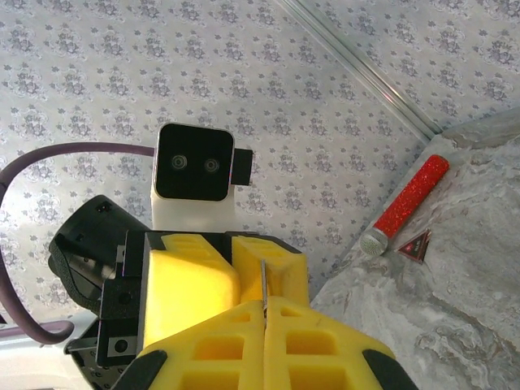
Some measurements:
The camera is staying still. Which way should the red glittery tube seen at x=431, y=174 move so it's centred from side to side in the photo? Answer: Left.
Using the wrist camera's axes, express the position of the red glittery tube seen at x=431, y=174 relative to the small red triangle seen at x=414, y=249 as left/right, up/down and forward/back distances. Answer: 2.8 inches right, 5.0 inches up and 3.2 inches forward.
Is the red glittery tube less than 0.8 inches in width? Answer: No.
